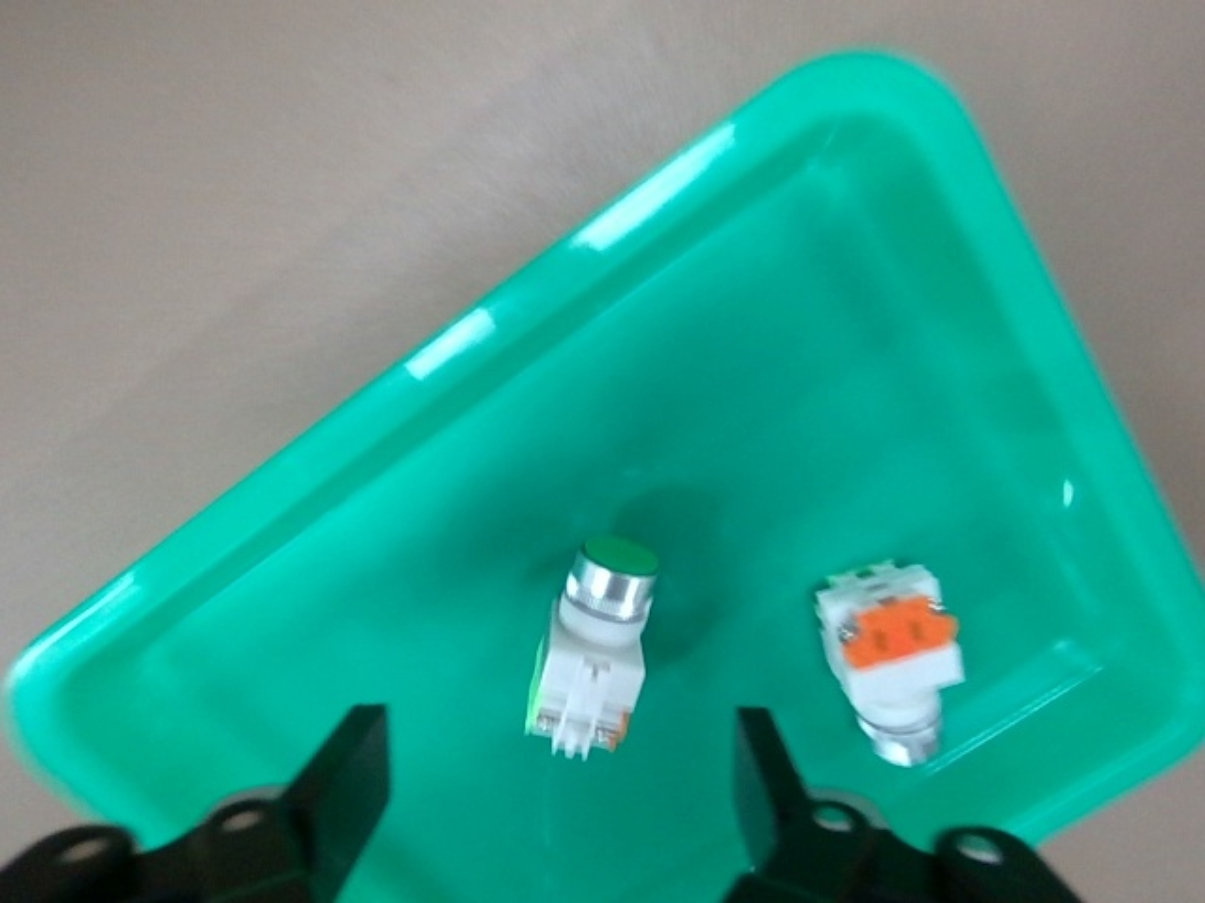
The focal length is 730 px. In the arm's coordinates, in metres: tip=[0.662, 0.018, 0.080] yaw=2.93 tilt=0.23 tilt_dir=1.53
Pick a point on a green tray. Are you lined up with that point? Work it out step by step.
Green tray: at (801, 365)
Spot straight below the gripper: (566, 600)
Gap right in the picture: about 0.077 m
Gap up in the picture: about 0.066 m
Picture right, in the arm's axes = (cos(yaw), sin(yaw)) = (cos(2.93), sin(2.93)) = (-0.978, 0.210)
Picture up, in the arm's axes = (-sin(yaw), cos(yaw)) = (-0.210, -0.978)
Move = gap right * picture right + gap up * picture up = 0.077 * (-0.978, 0.210) + 0.066 * (-0.210, -0.978) = (-0.089, -0.048) m
Goal = tip + move = (0.662, 0.018) + (-0.089, -0.048) = (0.573, -0.030) m
Distance to move = sqrt((-0.089)^2 + (-0.048)^2) = 0.101 m
Lined up (within 0.02 m)? 0.101 >= 0.02, so no
